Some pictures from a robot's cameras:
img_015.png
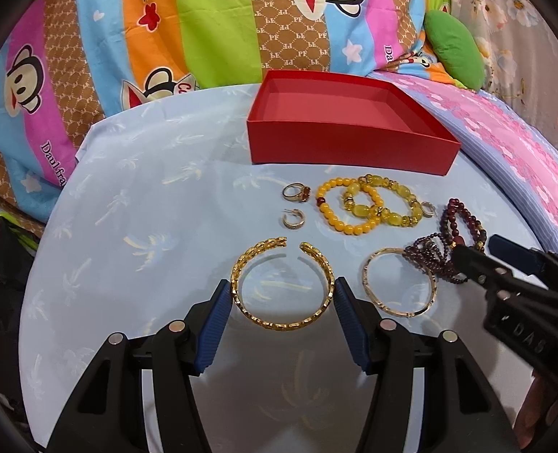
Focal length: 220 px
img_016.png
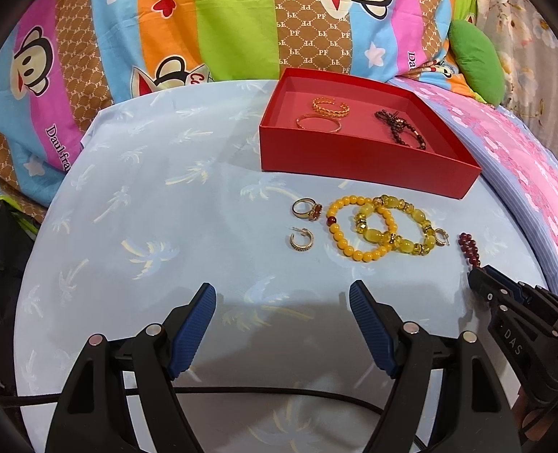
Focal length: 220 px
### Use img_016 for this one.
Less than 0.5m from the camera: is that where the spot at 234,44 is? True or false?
true

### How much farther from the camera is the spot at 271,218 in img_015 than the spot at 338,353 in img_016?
0.064m

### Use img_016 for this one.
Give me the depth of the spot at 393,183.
approximately 0.204m

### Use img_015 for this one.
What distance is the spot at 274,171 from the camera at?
approximately 0.220m

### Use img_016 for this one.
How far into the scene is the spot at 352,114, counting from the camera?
approximately 0.307m

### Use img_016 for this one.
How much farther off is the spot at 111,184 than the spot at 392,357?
approximately 0.150m

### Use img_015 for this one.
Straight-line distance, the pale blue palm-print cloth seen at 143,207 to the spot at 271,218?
approximately 0.133m

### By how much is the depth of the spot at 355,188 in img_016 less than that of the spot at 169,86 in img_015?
0.140m

